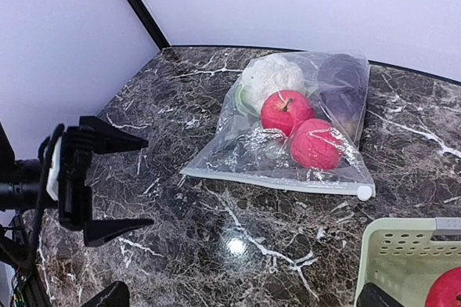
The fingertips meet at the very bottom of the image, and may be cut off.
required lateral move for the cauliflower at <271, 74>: Right.
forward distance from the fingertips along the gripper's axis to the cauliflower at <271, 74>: 35cm.
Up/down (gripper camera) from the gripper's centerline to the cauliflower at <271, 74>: Up.
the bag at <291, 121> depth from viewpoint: 34cm.
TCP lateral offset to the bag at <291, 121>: 6cm to the right.
